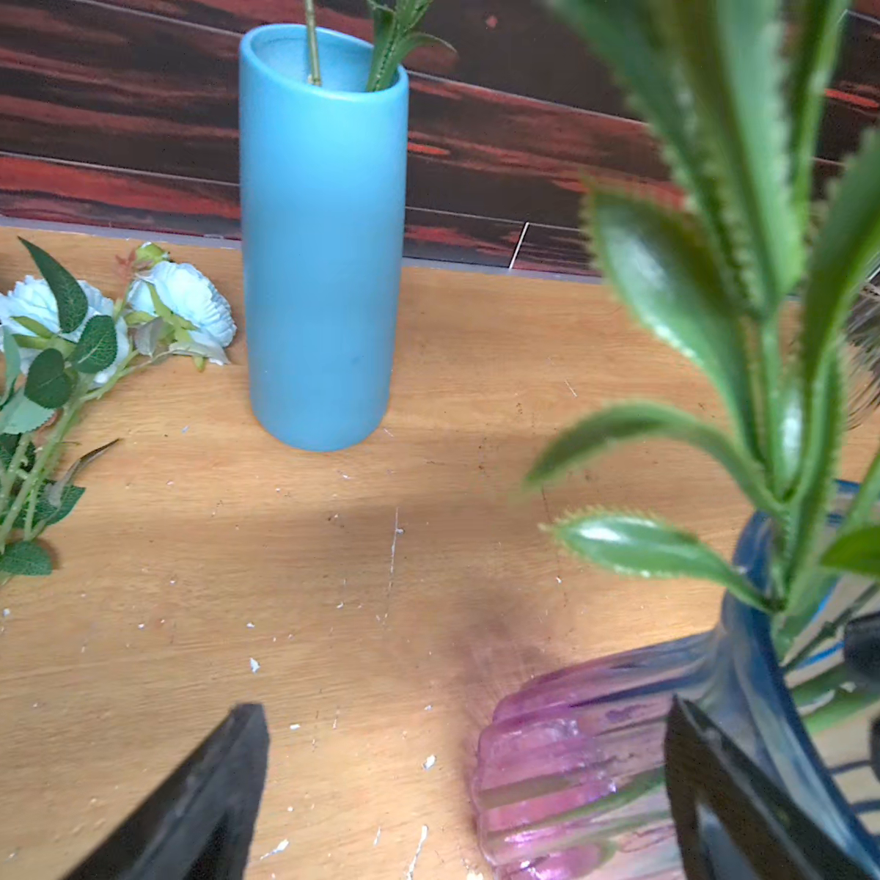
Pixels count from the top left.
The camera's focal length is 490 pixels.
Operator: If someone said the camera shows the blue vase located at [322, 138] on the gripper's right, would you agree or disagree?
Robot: disagree
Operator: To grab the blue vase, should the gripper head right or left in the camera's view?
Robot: left
